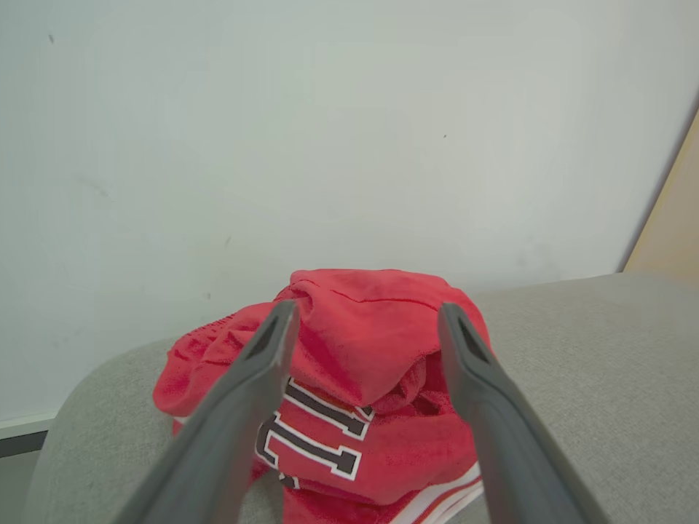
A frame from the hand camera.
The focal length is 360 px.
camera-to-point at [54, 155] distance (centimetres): 44.0
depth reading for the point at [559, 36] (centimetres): 64.1
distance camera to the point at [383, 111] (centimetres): 57.8
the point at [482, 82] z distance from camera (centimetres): 62.2
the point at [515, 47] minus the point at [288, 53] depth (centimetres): 12.4
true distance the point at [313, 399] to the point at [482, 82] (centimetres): 64.5
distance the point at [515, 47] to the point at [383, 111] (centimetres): 28.0
